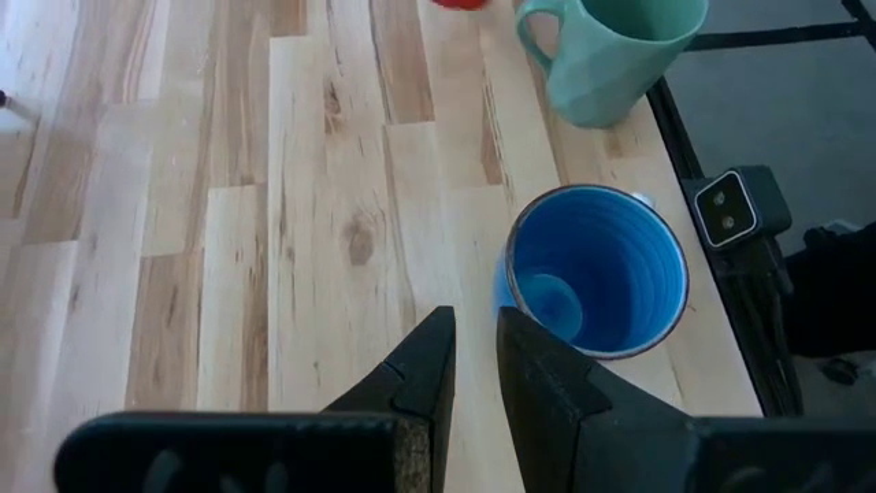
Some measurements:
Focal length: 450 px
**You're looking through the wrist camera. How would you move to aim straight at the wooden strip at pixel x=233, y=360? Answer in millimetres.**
Lining up the fingers on the wooden strip at pixel x=233, y=360 means moving them 145 millimeters to the left and 109 millimeters down.

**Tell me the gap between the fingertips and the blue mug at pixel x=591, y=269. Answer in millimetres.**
The distance from the fingertips to the blue mug at pixel x=591, y=269 is 189 millimeters.

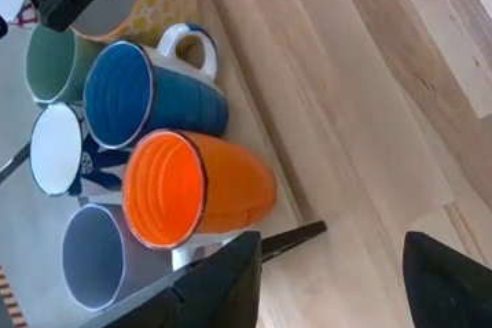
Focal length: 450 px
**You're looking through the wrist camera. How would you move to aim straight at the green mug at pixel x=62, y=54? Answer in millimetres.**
Lining up the fingers on the green mug at pixel x=62, y=54 means moving them 240 millimeters to the left and 20 millimeters up.

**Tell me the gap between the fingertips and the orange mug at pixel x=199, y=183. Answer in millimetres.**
The distance from the fingertips to the orange mug at pixel x=199, y=183 is 204 millimeters.

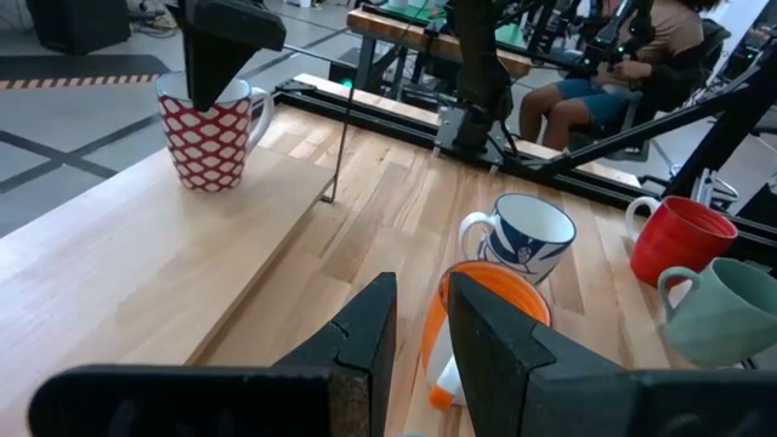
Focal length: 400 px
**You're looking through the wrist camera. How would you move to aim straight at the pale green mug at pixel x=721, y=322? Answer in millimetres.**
Lining up the fingers on the pale green mug at pixel x=721, y=322 means moving them 326 millimeters to the right and 176 millimeters down.

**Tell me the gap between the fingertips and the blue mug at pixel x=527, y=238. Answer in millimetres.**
The distance from the fingertips to the blue mug at pixel x=527, y=238 is 289 millimeters.

